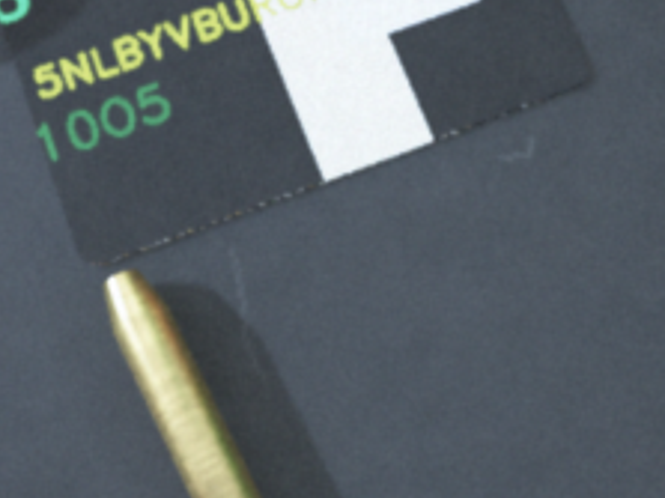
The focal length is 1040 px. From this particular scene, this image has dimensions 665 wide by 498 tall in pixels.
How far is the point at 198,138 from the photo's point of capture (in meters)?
0.163

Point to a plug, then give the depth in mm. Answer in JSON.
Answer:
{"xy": [195, 433], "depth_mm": 146}

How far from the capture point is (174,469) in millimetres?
154

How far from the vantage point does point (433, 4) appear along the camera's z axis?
0.168m

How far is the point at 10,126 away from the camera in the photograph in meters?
0.164

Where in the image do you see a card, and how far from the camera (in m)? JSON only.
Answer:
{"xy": [278, 34], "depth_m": 0.167}

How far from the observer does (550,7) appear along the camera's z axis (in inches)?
6.62

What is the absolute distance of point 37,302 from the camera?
159mm

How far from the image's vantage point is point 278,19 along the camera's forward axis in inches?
6.59
